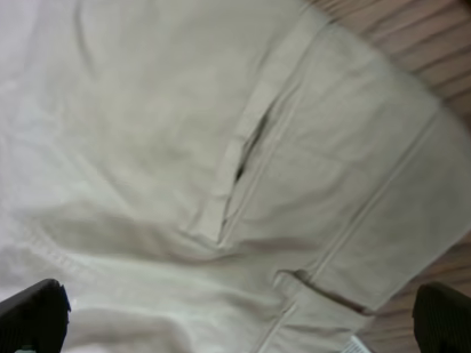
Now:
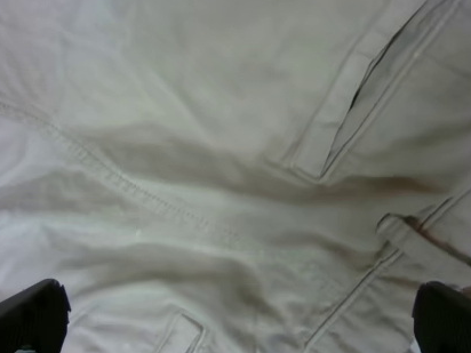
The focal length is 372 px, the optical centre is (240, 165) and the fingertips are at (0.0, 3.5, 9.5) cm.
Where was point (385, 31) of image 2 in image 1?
[253, 118]
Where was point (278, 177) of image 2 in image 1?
[186, 244]
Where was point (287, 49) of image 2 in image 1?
[182, 134]
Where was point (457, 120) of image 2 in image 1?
[318, 188]
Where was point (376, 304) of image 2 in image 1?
[285, 350]
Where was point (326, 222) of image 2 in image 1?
[230, 281]
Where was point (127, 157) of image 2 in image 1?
[63, 233]
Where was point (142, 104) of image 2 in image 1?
[74, 185]
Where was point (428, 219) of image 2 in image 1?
[315, 272]
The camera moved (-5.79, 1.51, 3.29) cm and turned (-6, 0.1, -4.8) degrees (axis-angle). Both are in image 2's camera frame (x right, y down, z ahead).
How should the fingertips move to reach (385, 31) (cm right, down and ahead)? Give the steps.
Same point in image 1: (253, 118)
Lens distortion: small
Without the rotation = (253, 118) rotated by (6, -0.1, 4.8) degrees = (258, 79)
Disparity in x = 258 - 385 = -127 px
Pixels from centre = 258 - 240 = 18 px
Depth = (focal length * move right - pixels from centre * move ahead) / disparity = (372 * (-5.79) - 18 * 3.29) / (-127) = (-2153.88 - 59.22) / (-127) = -2213.1 / (-127) = 17.4 cm
Right of the camera = (x - centre x) * depth / focal length = (385 - 240) * 17.4 / 372 = 6.8 cm
Down from the camera = (y - centre y) * depth / focal length = (31 - 165) * 17.4 / 372 = -6.3 cm
From the fingertips = (right, down, depth) - fingertips = (6.8, -6.3, 17.4) - (0.0, 3.5, 9.5) = (6.8, -9.8, 7.9) cm
If I closed now, would that point be between the fingertips? no
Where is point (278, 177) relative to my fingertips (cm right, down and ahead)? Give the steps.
Same point in image 1: (186, 244)
Lens distortion: small
Without the rotation = (186, 244) rotated by (6, -0.1, 4.8) degrees = (181, 199)
Disparity in x = 181 - 278 = -97 px
Pixels from centre = 181 - 240 = -59 px
Depth = (focal length * move right - pixels from centre * move ahead) / disparity = (372 * (-5.79) - (-59) * 3.29) / (-97) = (-2153.88 - (-194.11)) / (-97) = -1959.77 / (-97) = 20.2 cm
Right of the camera = (x - centre x) * depth / focal length = (278 - 240) * 20.2 / 372 = 2.1 cm
Down from the camera = (y - centre y) * depth / focal length = (177 - 165) * 20.2 / 372 = 0.7 cm
From the fingertips = (right, down, depth) - fingertips = (2.1, 0.7, 20.2) - (0.0, 3.5, 9.5) = (2.1, -2.8, 10.7) cm
If I closed now, would that point be between the fingertips? no
